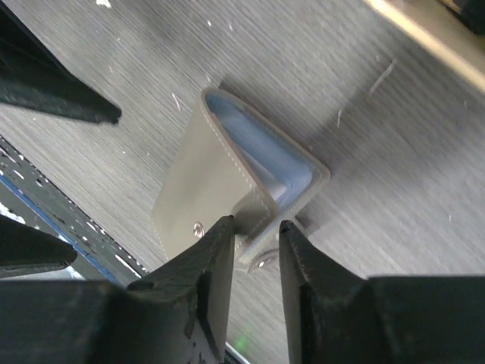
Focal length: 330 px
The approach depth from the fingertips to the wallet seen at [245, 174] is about 0.9 cm.
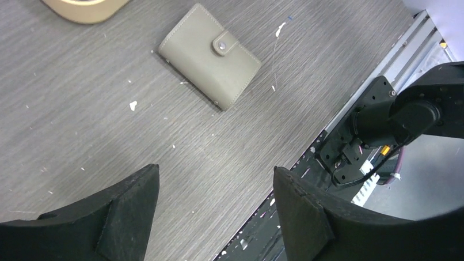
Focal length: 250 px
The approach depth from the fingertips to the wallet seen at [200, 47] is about 17.5 cm.
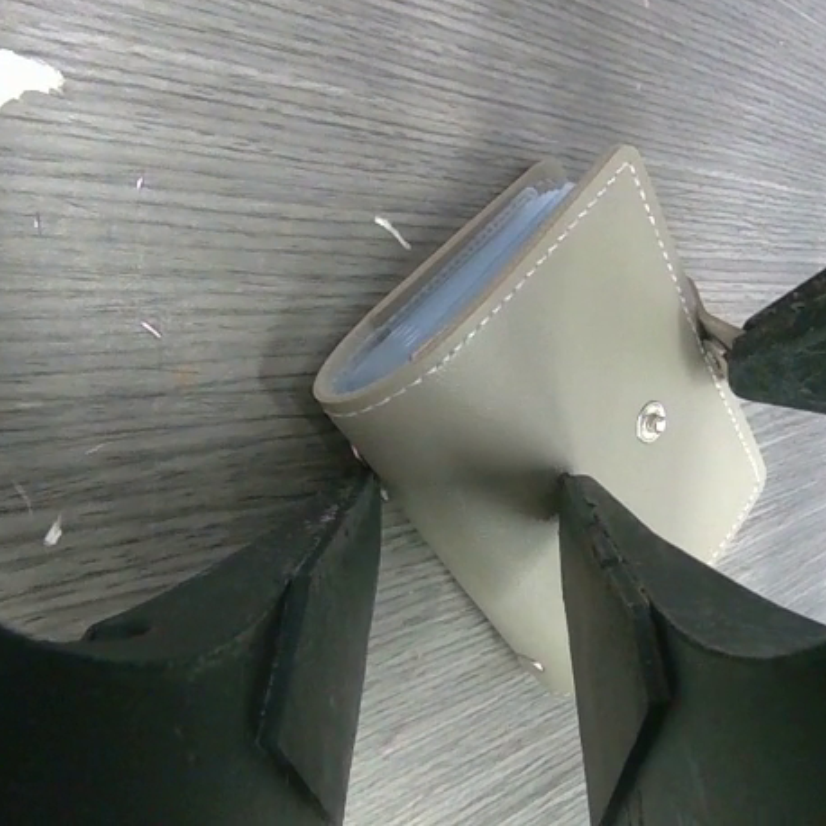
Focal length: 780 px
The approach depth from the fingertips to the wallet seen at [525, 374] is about 1.0 cm.
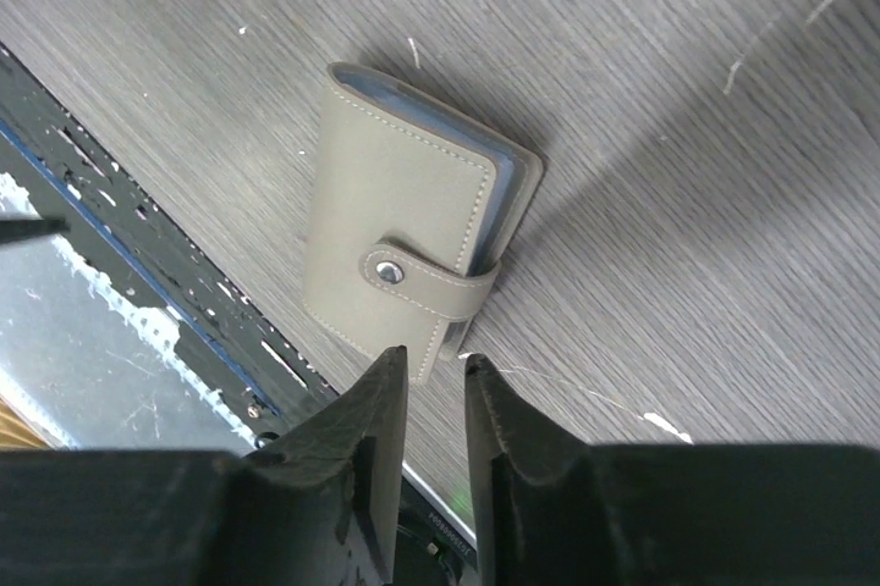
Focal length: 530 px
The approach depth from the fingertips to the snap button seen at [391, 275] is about 4.3 cm.
